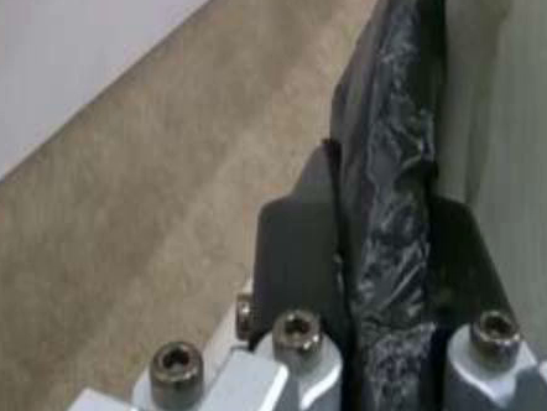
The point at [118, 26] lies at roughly 0.63 meters from the camera.
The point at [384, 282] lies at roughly 0.10 meters from the camera.
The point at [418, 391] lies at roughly 0.09 meters from the camera.
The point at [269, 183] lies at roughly 0.75 meters from the camera.
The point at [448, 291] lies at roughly 0.10 meters from the camera.
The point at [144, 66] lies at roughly 0.75 meters from the camera.
